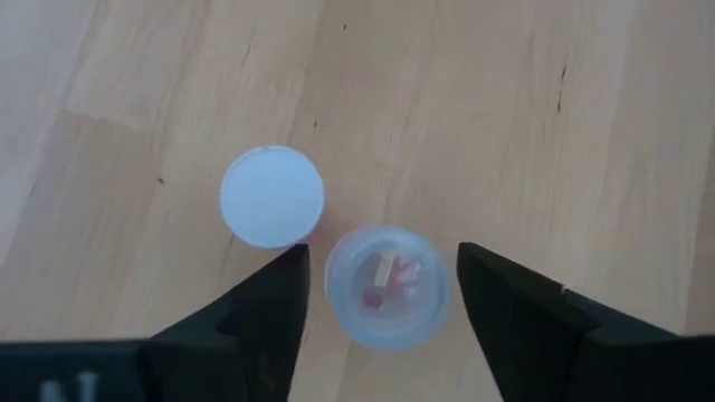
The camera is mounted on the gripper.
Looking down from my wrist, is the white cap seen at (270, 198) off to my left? yes
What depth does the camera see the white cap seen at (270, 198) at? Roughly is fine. roughly 91 millimeters
